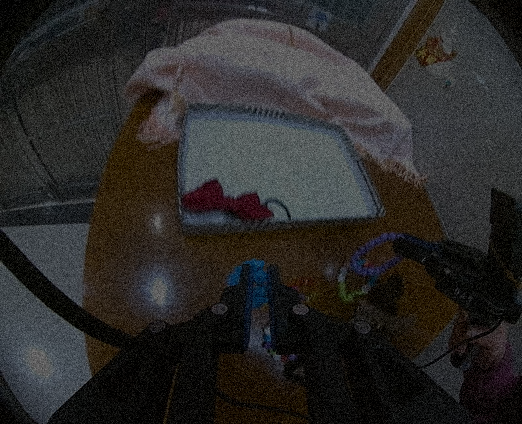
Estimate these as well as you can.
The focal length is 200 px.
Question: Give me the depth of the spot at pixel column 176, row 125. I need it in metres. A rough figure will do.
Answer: ~0.29 meters

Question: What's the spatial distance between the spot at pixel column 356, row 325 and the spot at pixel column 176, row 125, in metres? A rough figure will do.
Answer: ~0.35 meters

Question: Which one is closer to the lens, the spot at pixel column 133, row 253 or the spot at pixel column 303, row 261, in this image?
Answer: The spot at pixel column 133, row 253

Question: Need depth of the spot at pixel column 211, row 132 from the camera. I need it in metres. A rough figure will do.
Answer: ~0.31 meters

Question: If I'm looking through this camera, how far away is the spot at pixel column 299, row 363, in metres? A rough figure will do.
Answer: ~0.19 meters

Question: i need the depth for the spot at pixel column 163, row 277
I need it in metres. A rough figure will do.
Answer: ~0.20 meters

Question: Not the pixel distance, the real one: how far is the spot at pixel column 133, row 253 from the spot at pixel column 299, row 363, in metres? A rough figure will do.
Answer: ~0.24 meters

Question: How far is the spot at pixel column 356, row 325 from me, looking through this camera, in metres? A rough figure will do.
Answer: ~0.06 meters

